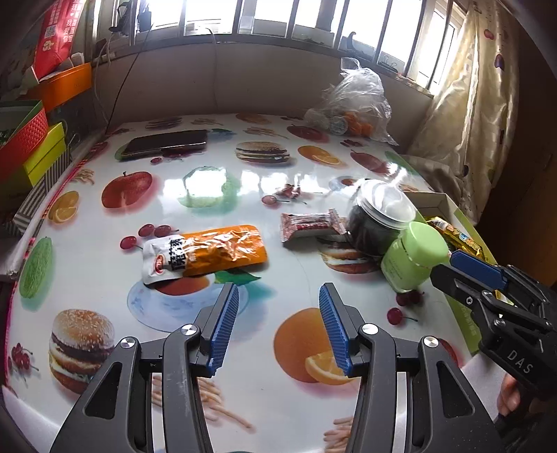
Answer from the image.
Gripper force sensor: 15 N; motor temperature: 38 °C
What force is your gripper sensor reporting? The gripper force sensor is reporting 15 N.
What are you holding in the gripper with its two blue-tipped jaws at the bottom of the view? Nothing; the jaws are open.
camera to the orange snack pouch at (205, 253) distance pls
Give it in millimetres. 190 millimetres
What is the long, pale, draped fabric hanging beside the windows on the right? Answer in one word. Curtain
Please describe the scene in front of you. A table by a row of bright windows is covered with a white cloth printed with pictures of food. On it are an orange and white wrapped packet, a smaller wrapped item, a flat black object, two containers and a clear plastic bag. Another blue-tipped gripper and part of a person's hand are visible on the right.
